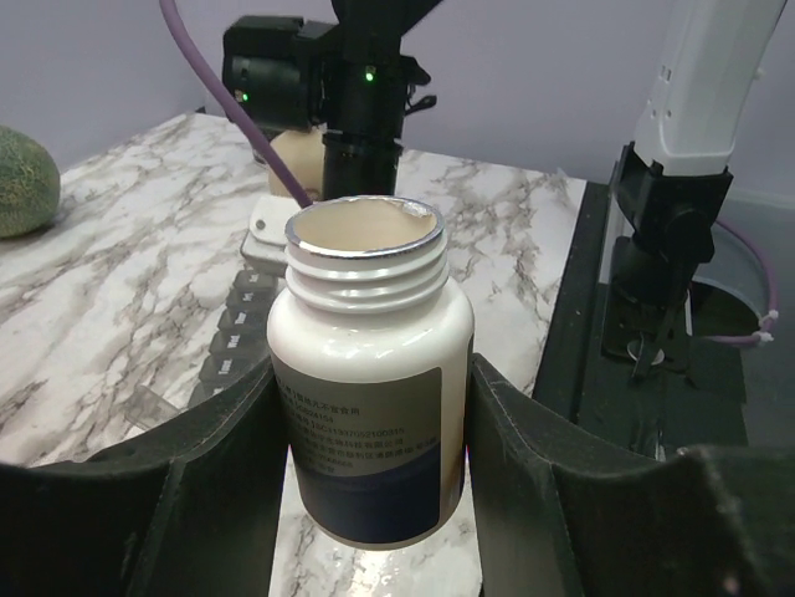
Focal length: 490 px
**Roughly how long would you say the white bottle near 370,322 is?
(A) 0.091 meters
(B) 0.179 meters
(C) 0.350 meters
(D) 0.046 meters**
A

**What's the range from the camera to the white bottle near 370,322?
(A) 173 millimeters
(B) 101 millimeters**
B

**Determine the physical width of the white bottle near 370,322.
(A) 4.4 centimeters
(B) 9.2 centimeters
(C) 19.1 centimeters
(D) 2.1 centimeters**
A

